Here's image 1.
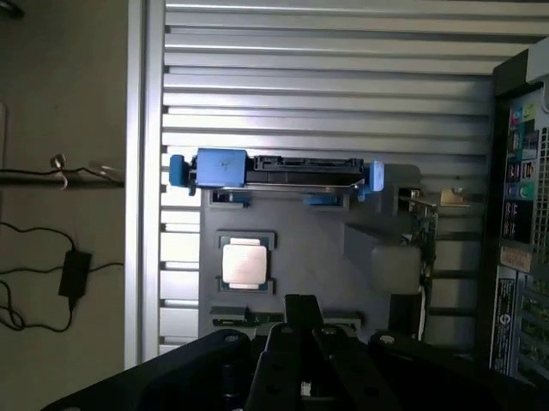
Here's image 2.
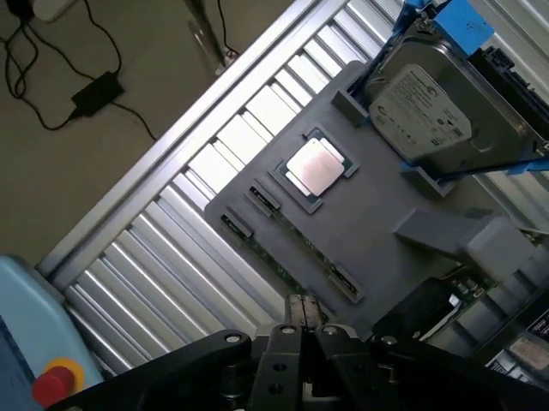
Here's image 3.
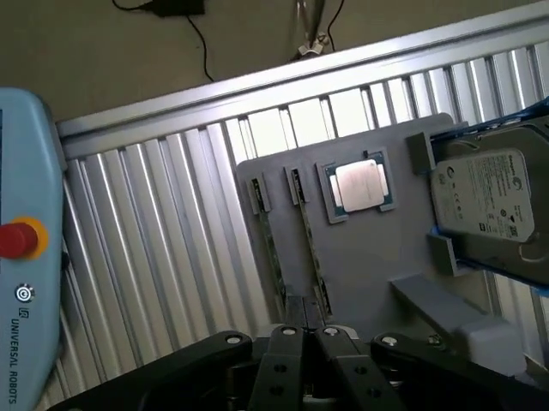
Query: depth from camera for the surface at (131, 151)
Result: 0.324 m
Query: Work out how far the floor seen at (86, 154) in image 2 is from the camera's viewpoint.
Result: 1.180 m
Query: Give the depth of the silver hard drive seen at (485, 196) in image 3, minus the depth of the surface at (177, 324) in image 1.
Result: -0.117 m
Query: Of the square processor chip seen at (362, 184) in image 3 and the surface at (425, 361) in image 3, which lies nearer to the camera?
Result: The surface at (425, 361) in image 3
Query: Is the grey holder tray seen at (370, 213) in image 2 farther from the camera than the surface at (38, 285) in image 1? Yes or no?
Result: No
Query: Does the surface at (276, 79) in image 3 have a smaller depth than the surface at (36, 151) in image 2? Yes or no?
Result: Yes
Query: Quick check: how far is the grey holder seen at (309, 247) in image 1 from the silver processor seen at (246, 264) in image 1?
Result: 0.064 m
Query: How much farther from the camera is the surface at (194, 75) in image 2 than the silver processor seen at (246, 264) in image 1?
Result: 0.830 m
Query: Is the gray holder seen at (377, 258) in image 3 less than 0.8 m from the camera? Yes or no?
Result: Yes
